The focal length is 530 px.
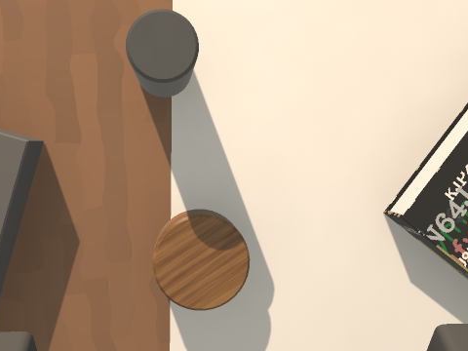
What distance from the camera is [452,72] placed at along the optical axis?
283 mm

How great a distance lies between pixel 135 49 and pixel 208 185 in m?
0.093

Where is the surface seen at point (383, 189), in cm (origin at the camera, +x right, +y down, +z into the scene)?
(7.9, 0.8, 28.2)

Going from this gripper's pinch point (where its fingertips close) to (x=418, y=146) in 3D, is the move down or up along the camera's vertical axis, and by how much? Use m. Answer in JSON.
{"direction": "up", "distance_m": 0.058}

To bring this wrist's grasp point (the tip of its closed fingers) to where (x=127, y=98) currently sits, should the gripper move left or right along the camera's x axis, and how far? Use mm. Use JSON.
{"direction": "left", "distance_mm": 54}

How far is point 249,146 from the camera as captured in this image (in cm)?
27.2

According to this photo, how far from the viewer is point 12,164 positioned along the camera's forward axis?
0.230m

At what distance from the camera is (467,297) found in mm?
292

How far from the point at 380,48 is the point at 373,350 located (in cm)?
16.1

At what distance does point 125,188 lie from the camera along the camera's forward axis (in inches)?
10.49

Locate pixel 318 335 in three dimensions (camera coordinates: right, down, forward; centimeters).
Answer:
(4.5, 8.6, 28.3)

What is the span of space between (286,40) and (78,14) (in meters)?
0.105

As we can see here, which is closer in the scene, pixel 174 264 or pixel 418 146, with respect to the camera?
pixel 174 264

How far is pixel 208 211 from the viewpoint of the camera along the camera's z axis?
0.262 meters

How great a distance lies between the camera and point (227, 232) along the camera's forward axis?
250mm

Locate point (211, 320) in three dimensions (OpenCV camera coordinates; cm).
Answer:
(-1.2, 7.6, 27.5)

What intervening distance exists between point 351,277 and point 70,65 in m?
0.182

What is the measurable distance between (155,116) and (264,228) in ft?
0.266

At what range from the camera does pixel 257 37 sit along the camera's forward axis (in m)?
0.269

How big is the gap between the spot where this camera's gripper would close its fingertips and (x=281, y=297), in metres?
0.148

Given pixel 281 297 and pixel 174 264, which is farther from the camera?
pixel 281 297

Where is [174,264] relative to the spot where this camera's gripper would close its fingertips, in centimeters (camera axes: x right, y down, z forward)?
(-2.8, -0.1, 11.3)

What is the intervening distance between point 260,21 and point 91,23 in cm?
8.5

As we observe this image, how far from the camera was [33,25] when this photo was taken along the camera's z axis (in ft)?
0.841
